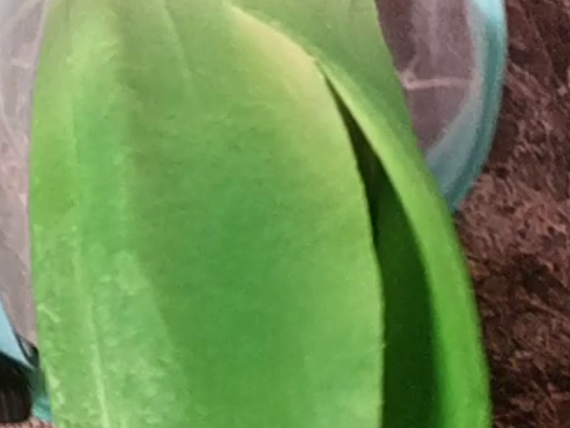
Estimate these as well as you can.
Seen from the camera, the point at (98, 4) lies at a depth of 6.8 centimetres.
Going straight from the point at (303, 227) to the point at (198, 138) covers 1.5 centimetres.
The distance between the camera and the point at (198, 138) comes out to 6.1 centimetres.
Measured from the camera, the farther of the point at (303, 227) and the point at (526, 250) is the point at (526, 250).
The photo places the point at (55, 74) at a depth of 6.6 centimetres.
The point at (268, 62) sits 6.5 centimetres from the camera.
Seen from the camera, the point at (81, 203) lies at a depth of 6.0 centimetres.
